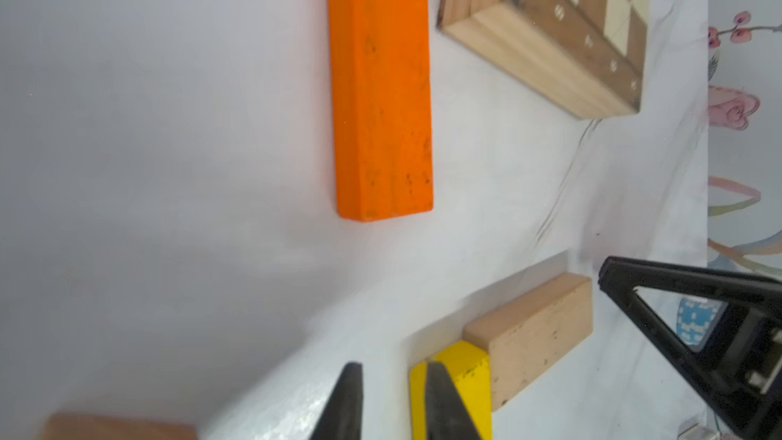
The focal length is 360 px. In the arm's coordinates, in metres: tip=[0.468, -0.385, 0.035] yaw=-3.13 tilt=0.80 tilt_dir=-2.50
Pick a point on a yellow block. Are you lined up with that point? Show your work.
Yellow block: pixel (460, 357)
Going straight down, the gripper lands at: (347, 352)
Offset right in the image ≈ 0.044 m
Offset up in the image ≈ -0.013 m
Image right, in the arm's axes = (cos(yaw), sin(yaw)) = (cos(-3.13), sin(-3.13)) = (-1.000, -0.012)
Image up, in the arm's axes = (-sin(yaw), cos(yaw)) = (0.012, -1.000)
Move = offset right · image right + offset up · image up = 0.044 · (-1.000, -0.012) + (-0.013) · (0.012, -1.000) = (-0.044, 0.012) m
New position = tip + move = (0.468, -0.385) + (-0.044, 0.012) = (0.424, -0.373) m
Distance to move = √((-0.044)² + 0.012²) = 0.046 m
Lined up (within 0.02 m)? 0.046 ≥ 0.02, so no
